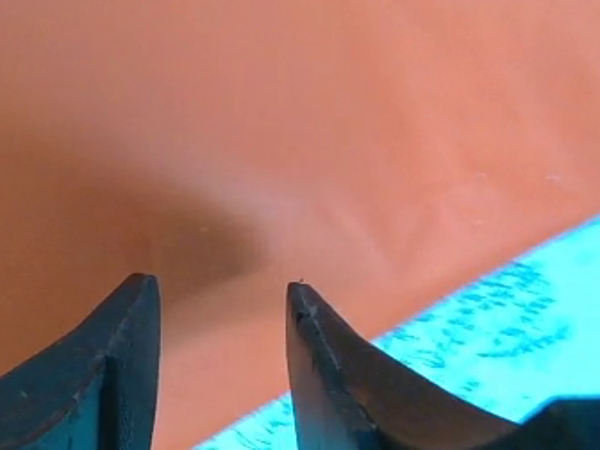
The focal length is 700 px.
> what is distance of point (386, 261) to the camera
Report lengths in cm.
20.6 cm.
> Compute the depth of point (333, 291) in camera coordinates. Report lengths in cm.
20.1 cm.
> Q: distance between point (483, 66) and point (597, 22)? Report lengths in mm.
43 mm.
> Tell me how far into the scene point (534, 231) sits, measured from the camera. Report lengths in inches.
8.9 in.
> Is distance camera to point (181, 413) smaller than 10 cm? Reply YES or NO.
NO.
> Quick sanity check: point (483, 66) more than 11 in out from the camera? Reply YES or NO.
NO.
